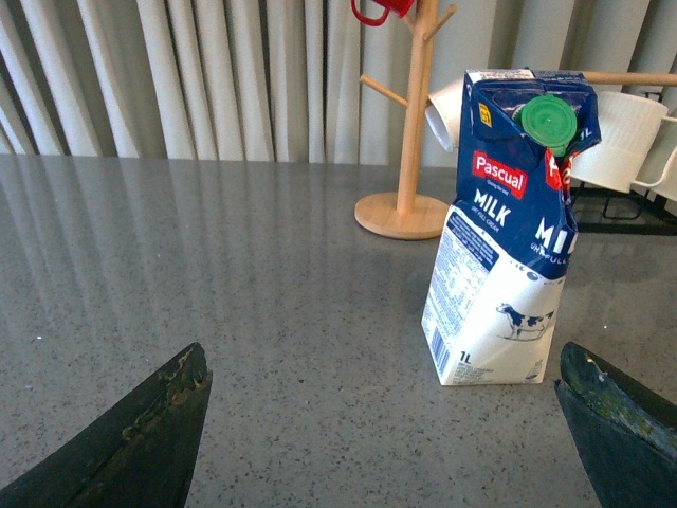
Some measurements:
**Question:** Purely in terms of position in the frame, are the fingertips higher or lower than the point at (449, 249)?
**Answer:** lower

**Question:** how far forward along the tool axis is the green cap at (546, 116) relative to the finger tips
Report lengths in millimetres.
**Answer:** 154

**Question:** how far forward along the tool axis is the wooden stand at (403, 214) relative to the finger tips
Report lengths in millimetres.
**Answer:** 412

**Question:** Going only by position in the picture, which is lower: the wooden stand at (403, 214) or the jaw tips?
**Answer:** the jaw tips

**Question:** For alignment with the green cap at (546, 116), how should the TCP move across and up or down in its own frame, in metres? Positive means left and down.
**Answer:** [-0.102, -0.024]

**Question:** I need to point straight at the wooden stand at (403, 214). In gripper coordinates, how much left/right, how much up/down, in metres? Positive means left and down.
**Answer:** [-0.073, 0.146]

